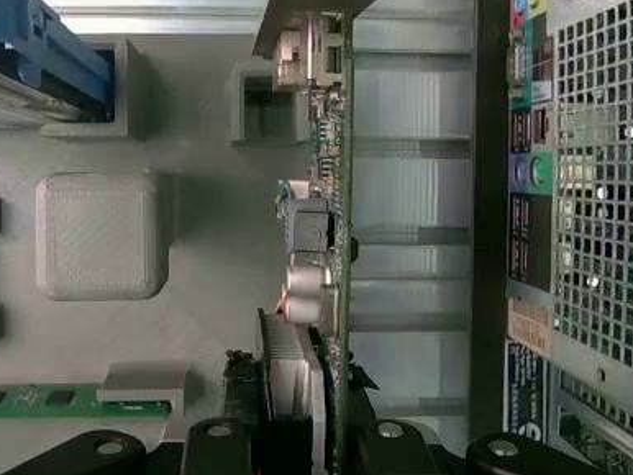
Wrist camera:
The spot at (500, 318) sits 0.291 metres from the camera.
Seen from the camera, the spot at (361, 331) lies at a depth of 0.303 metres.
In camera coordinates, the spot at (135, 146) has a depth of 0.277 metres.
From where the picture was taken, the spot at (505, 66) is about 0.279 metres away.
As the crow flies, the spot at (410, 199) to the spot at (210, 187) is 0.091 metres.
Looking through the camera, the spot at (410, 199) is about 0.299 metres away.
